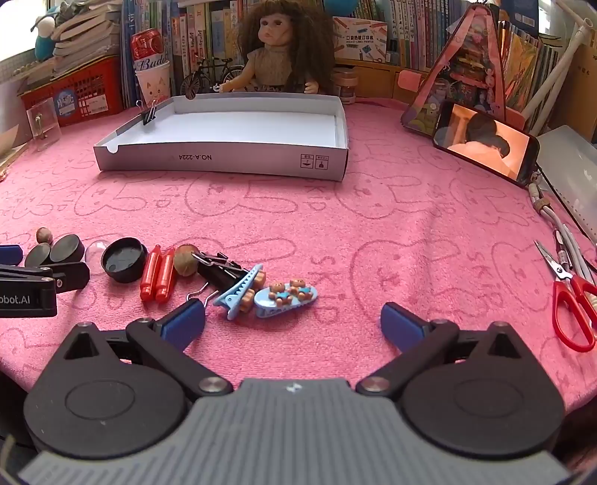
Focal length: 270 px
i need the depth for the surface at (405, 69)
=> It's about 48.8 cm away.
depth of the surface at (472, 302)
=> It's about 16.4 cm away.
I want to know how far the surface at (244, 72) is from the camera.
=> Looks like 46.3 cm.
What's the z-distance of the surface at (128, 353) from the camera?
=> Estimated at 7.4 cm.
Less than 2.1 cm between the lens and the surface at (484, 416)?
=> No.
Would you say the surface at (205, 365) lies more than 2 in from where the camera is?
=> Yes.
